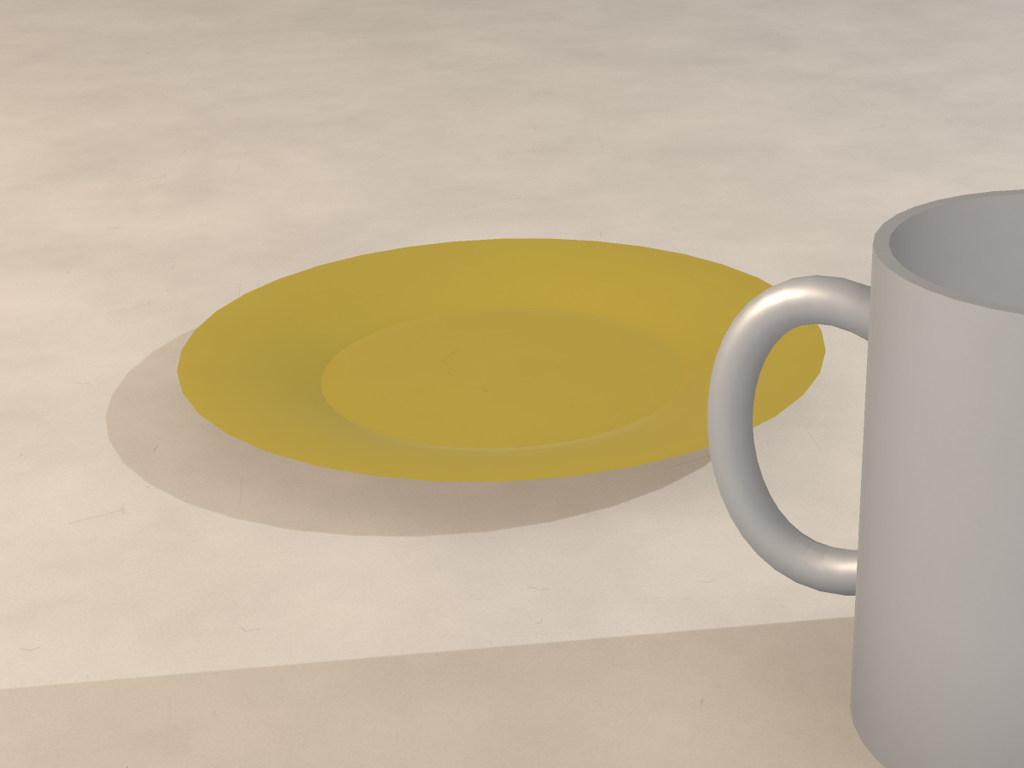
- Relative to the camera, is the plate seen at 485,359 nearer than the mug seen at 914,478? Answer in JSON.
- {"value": false}
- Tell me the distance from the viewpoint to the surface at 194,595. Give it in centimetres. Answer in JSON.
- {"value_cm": 43.6}
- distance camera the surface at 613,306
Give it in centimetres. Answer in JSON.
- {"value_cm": 59.2}
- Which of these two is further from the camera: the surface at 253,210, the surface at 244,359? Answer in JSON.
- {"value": "surface at 253,210"}
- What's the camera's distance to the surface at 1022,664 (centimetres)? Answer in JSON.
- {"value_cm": 33.0}
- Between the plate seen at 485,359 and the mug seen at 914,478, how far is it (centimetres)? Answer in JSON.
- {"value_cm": 24.1}
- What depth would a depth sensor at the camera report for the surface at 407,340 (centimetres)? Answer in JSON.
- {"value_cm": 57.6}
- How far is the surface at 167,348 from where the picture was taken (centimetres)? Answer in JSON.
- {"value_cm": 58.6}
